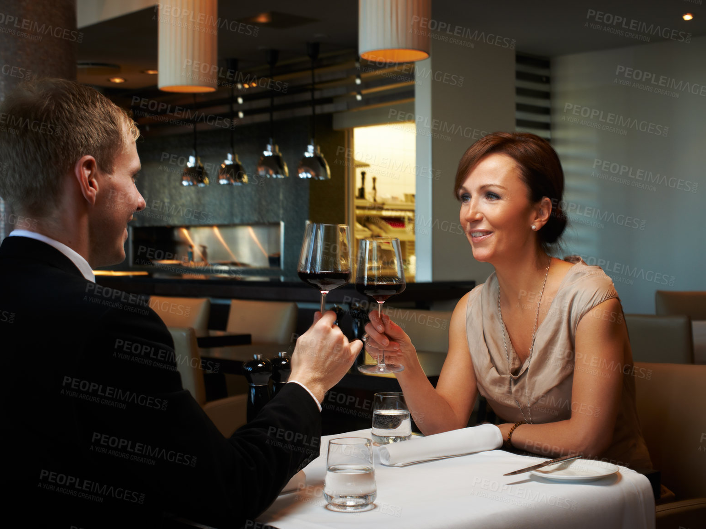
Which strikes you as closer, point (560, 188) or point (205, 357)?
point (560, 188)

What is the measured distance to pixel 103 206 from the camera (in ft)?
3.81

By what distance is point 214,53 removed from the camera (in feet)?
13.0

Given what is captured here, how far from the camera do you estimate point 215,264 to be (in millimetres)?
8877

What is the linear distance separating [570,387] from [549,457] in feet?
0.91

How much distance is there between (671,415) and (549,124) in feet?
17.7

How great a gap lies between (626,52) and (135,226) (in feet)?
21.5

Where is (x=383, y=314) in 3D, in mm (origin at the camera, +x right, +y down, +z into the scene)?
(70, 115, 1648)

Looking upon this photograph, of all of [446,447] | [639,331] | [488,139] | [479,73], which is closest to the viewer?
[446,447]

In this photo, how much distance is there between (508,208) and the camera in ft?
6.27

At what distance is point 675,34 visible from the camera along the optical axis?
5946 mm

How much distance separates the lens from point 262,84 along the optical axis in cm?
712

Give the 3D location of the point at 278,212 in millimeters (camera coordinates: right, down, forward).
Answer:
(-807, -562, 7790)

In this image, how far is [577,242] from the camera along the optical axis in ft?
22.0

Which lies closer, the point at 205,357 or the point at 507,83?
the point at 205,357

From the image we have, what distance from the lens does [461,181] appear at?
2.02 meters

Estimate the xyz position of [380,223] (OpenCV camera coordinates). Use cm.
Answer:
(31, -45, 791)

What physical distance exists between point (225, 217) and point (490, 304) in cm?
675

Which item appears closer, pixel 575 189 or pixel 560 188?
pixel 560 188

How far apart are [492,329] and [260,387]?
0.85 meters

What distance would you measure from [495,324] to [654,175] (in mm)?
4947

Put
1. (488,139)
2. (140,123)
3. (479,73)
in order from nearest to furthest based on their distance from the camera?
(488,139) → (479,73) → (140,123)

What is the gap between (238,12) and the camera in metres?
5.39
